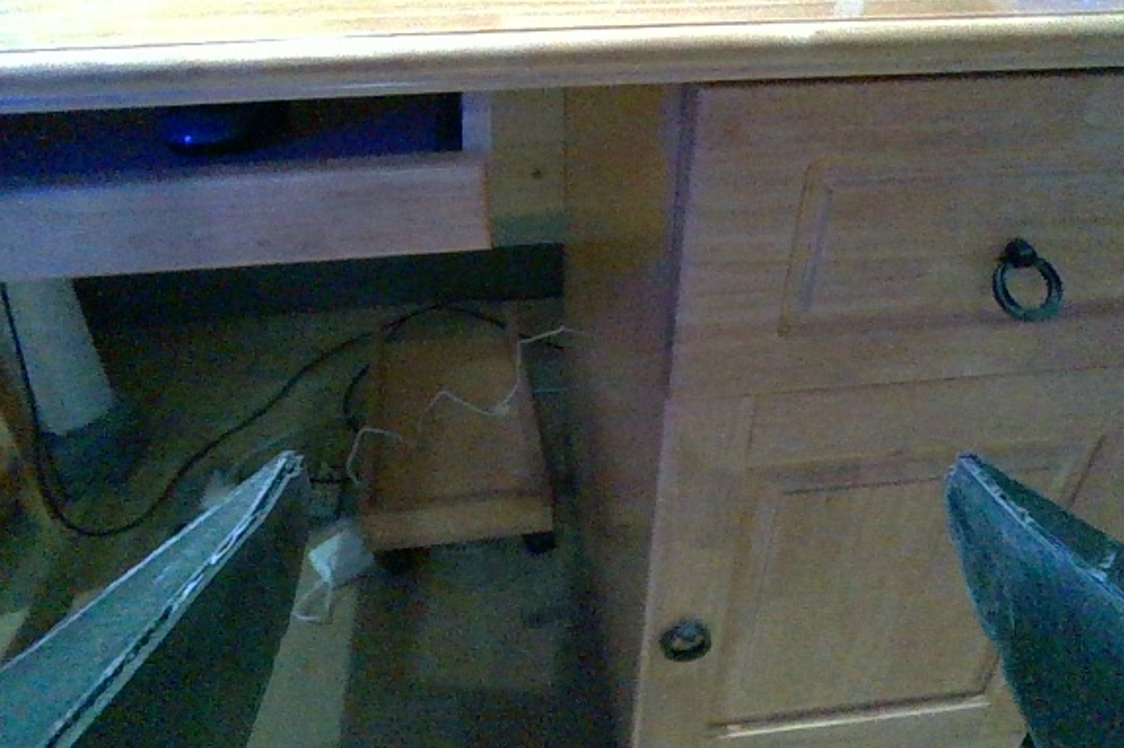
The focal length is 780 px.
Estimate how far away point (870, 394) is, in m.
0.495
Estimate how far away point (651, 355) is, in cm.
51.9
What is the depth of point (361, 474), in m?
1.116
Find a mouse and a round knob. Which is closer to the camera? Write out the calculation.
Mouse: pixel (216, 130), depth ≈ 36.9 cm
Round knob: pixel (682, 641), depth ≈ 61.5 cm
Depths: 36.9 < 61.5
Closer: mouse
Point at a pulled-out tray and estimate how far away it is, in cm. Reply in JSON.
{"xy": [226, 212], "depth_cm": 37.2}
